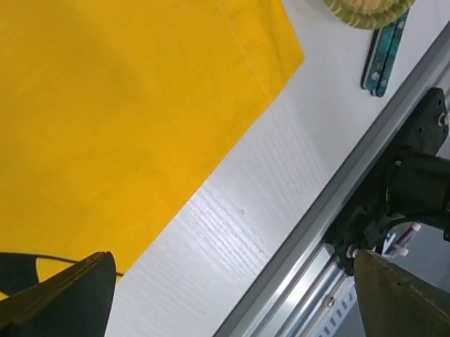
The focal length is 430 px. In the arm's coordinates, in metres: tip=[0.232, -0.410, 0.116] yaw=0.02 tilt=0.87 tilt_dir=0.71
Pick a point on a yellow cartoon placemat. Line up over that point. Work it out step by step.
Yellow cartoon placemat: pixel (63, 84)
Where the gripper would land: (103, 194)
Gap right in the picture ~ -0.014 m
Gap up in the picture ~ 0.055 m
Picture right, in the arm's axes = (cos(yaw), sin(yaw)) = (cos(0.02), sin(0.02)) = (1.000, 0.020)
Picture up, in the arm's axes = (-sin(yaw), cos(yaw)) = (-0.020, 1.000)
Move = gap right * picture right + gap up * picture up = -0.014 * (1.000, 0.020) + 0.055 * (-0.020, 1.000) = (-0.015, 0.055) m
New position = tip + move = (0.232, -0.410) + (-0.015, 0.055) = (0.217, -0.355) m
Distance to move = sqrt((-0.015)**2 + 0.055**2) = 0.057 m
Lined up already (within 0.02 m)? 0.057 >= 0.02, so no
